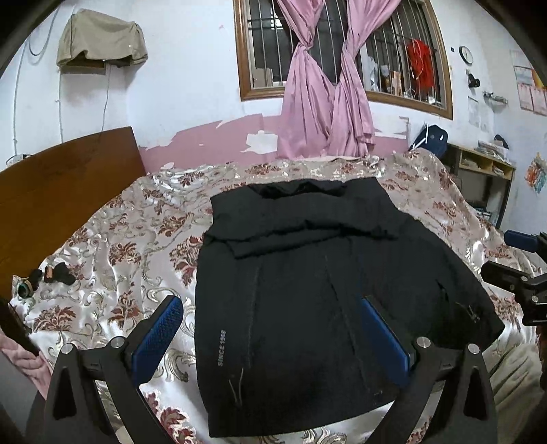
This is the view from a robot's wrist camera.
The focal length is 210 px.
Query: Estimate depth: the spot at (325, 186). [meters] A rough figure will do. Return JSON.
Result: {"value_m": 0.59}
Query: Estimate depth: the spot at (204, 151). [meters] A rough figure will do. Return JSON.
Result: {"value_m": 1.37}
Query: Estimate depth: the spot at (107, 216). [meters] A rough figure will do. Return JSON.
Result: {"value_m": 0.86}
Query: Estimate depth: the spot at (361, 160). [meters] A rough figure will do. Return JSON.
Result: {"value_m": 1.20}
